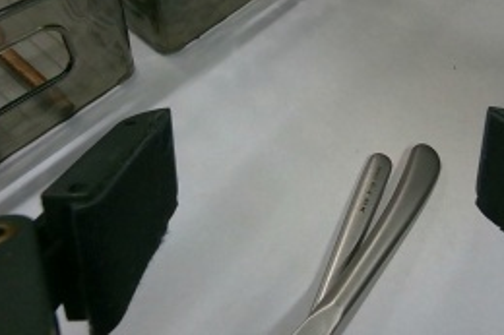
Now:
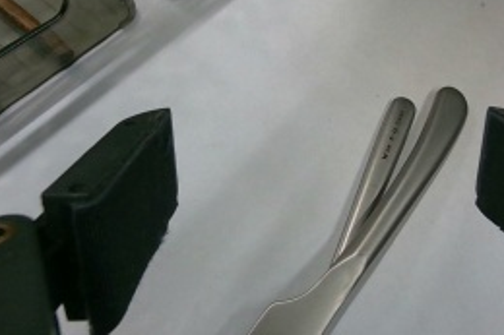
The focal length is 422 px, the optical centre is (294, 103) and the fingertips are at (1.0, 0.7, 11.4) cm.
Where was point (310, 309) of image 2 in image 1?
out of view
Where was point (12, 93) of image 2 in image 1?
[14, 144]
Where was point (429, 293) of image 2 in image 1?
out of view
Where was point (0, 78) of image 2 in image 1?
[4, 129]
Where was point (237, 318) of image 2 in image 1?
out of view
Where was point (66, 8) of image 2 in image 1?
[72, 66]
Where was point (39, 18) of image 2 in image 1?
[46, 75]
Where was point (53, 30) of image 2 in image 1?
[58, 85]
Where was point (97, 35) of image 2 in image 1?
[97, 90]
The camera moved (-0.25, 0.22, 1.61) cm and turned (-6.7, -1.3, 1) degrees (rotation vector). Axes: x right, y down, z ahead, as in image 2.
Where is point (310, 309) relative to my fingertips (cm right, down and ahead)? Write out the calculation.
Match in image 1: out of view, so can't triangulate
Estimated depth ≈ 16.2 cm
Right of the camera = (x - centre x) · depth / focal length = (310 - 294) · 16.2 / 422 = 0.6 cm
Down from the camera = (y - centre y) · depth / focal length = (309 - 103) · 16.2 / 422 = 7.9 cm
Offset = (right, down, depth) - fingertips = (0.6, 7.9, 16.2) - (1.0, 0.7, 11.4) = (-0.4, 7.2, 4.8) cm
If I closed now, would that point be between the fingertips? no
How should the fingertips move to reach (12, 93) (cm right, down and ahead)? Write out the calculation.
Match in image 1: (14, 144)
Lens distortion: small
Corrected for the turn = (14, 144) rotated by (6.7, 1.3, -1) degrees = (29, 99)
Shift in x = 29 - 12 = 17 px
Pixels from centre = 29 - 294 = -265 px
Depth = (focal length · move right - pixels from centre · move ahead) / shift = (422 · (-0.25) - (-265) · 1.61) / 17 = (-105.5 - (-426.65)) / 17 = 321.15 / 17 = 18.9 cm
Right of the camera ≈ -12.8 cm
Down from the camera ≈ -0.4 cm
Offset = (right, down, depth) - fingertips = (-12.8, -0.4, 18.9) - (1.0, 0.7, 11.4) = (-13.8, -1.1, 7.5) cm
If I closed now, would that point be between the fingertips? no
